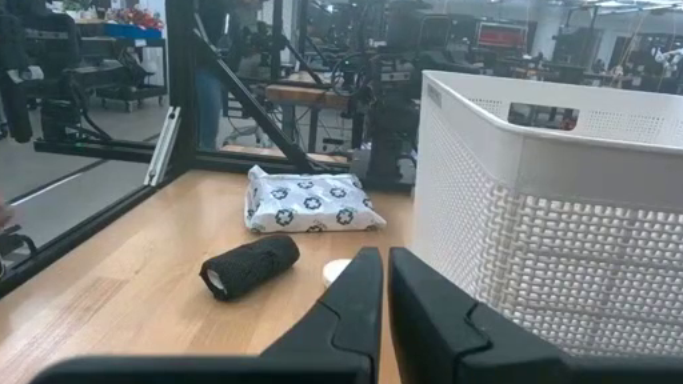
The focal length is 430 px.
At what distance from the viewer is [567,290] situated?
0.593 ft

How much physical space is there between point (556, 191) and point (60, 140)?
2.852ft

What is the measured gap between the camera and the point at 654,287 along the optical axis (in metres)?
0.176

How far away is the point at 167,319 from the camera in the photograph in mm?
377

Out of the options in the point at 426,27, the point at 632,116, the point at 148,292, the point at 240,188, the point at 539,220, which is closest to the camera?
the point at 539,220

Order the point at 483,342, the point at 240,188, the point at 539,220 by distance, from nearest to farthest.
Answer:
the point at 483,342, the point at 539,220, the point at 240,188

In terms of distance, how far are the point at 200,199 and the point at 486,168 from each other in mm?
534

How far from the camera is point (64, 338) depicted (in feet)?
1.127

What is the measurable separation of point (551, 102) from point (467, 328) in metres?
0.476

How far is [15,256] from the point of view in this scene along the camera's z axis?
0.434 meters

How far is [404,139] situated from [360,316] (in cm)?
69.2

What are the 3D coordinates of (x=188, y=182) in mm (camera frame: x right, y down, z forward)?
(-252, -16, 713)

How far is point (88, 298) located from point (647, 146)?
17.26 inches

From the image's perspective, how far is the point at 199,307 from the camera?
398 mm

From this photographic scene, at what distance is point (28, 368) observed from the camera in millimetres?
311

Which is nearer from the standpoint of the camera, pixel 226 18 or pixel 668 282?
pixel 668 282

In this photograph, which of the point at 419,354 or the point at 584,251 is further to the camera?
the point at 584,251

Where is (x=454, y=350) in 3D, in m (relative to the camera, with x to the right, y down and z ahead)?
(0.016, 0.023, 0.061)

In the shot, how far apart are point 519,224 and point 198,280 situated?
0.352 metres

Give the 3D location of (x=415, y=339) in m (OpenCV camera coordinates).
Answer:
(0.014, 0.028, 0.081)

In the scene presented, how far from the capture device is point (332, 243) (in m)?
0.546

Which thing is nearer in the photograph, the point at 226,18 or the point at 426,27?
the point at 426,27

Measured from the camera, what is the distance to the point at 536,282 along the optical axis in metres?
0.181
